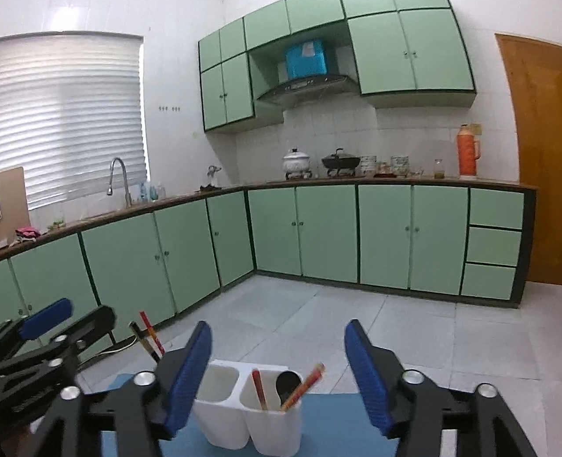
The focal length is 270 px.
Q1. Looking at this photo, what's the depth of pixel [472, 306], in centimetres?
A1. approximately 138.3 cm

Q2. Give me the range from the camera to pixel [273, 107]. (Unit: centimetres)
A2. approximately 232.3 cm

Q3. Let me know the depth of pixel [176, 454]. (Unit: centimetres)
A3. approximately 27.3 cm

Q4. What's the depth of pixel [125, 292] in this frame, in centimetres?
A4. approximately 135.2 cm

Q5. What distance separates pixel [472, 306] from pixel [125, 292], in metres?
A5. approximately 2.159 m

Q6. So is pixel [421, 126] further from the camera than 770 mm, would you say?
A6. yes

